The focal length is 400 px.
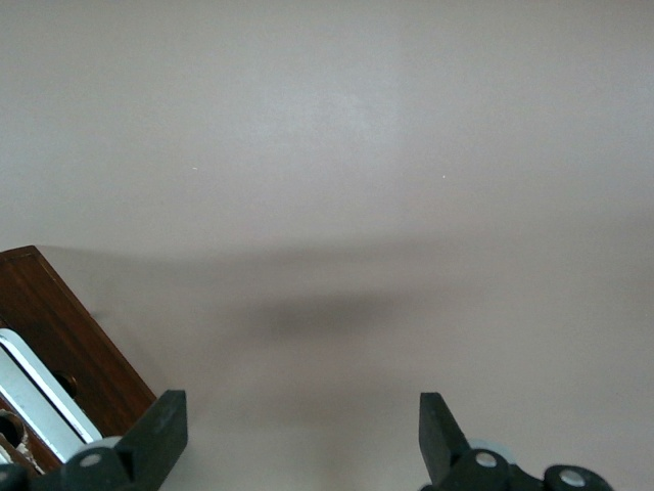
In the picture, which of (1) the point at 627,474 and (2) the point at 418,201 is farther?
(1) the point at 627,474

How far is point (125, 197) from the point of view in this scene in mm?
536

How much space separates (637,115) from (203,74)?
57.1cm

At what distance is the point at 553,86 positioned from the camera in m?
0.514

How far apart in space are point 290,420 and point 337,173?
1.266ft

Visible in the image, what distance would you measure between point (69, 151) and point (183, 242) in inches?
7.35

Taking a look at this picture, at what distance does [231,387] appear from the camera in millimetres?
603

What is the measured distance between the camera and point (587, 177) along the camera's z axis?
1.777 feet

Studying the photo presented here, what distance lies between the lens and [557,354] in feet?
1.972

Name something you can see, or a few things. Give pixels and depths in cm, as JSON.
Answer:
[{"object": "white handle", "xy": [36, 394], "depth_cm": 40.6}]

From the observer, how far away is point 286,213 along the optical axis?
0.545 meters

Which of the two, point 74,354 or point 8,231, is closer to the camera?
point 74,354

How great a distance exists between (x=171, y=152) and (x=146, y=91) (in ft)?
0.265

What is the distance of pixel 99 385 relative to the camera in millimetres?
510

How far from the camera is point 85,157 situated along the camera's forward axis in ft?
1.715

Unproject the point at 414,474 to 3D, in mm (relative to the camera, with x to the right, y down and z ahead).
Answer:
(138, 364, 644)

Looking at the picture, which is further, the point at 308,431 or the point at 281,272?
the point at 308,431

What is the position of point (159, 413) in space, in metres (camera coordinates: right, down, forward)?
(-0.055, 0.053, 0.128)
